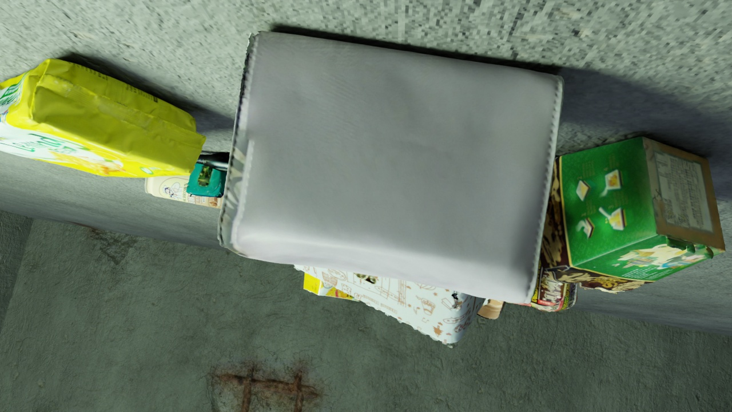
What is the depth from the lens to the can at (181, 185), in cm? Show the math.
Opposite edges: (145, 179), (222, 194)
Physical span across the line of sight ≈ 11.4 cm
Apparent span = √((222 − 145)² + (194 − 179)²) = 78 px
Focal length ≈ 520 px
Distance from the camera = focal length × physical span ÷ apparent span = 520 × 11.4 ÷ 78 = 76.0 cm
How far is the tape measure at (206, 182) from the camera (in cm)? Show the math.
Opposite edges: (189, 177), (224, 186)
Physical span across the line of sight ≈ 4.9 cm
Apparent span = √((224 − 189)² + (186 − 177)²) = 36 px
Distance from the camera = focal length × physical span ÷ apparent span = 520 × 4.9 ÷ 36 = 70.8 cm
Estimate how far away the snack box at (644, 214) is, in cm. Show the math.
Opposite edges: (541, 243), (724, 243)
Physical span across the line of sight ≈ 15.1 cm
Apparent span = 724 − 541 = 183 px
Distance from the camera = focal length × physical span ÷ apparent span = 520 × 15.1 ÷ 183 = 42.9 cm
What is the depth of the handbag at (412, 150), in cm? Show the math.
Opposite edges: (232, 139), (548, 191)
Physical span across the line of sight ≈ 21.3 cm
Apparent span = √((548 − 232)² + (191 − 139)²) = 320 px
Distance from the camera = focal length × physical span ÷ apparent span = 520 × 21.3 ÷ 320 = 34.6 cm
